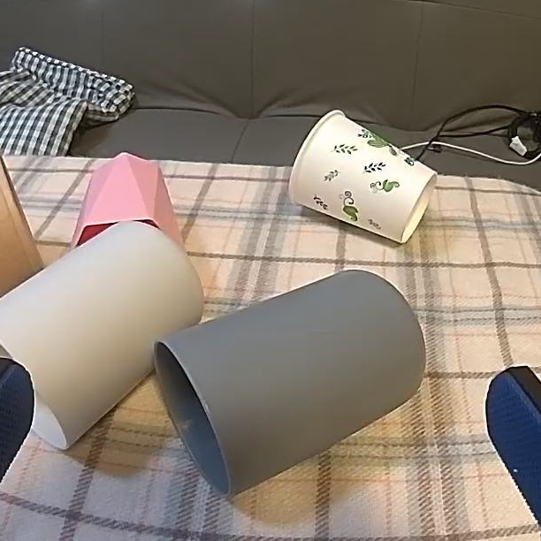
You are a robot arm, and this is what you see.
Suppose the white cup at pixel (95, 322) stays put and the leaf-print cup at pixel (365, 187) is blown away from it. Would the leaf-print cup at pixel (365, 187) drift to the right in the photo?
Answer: Yes.
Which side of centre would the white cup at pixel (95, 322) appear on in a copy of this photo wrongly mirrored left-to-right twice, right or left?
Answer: Left.
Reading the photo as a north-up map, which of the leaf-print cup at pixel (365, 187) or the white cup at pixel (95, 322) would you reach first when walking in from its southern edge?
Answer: The white cup.
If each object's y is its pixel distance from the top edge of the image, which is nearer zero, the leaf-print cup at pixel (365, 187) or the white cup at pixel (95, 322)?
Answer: The leaf-print cup.
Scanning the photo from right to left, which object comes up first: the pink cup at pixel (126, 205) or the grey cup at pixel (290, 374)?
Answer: The grey cup.
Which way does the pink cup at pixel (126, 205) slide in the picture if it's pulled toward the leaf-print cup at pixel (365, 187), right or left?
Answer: Right.
